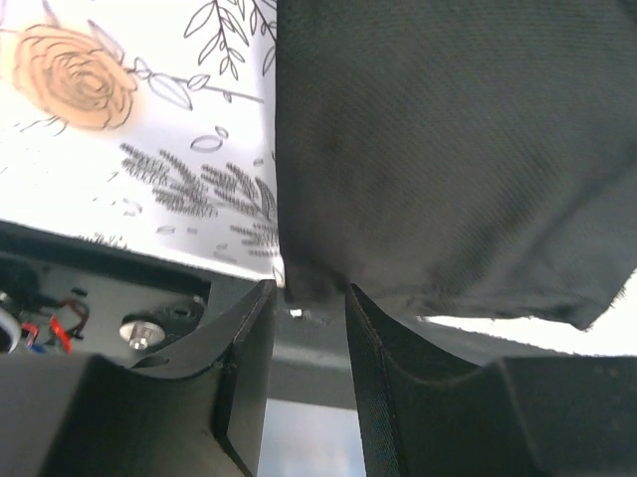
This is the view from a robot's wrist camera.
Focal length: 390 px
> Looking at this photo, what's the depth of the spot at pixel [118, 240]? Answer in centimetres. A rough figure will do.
14cm
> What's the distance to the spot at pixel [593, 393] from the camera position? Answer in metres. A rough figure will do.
0.03m
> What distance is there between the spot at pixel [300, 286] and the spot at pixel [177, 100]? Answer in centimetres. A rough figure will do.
9cm
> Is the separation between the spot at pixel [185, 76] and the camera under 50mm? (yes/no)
No
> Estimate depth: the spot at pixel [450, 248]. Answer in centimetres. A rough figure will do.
15cm
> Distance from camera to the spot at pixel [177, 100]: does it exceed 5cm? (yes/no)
Yes
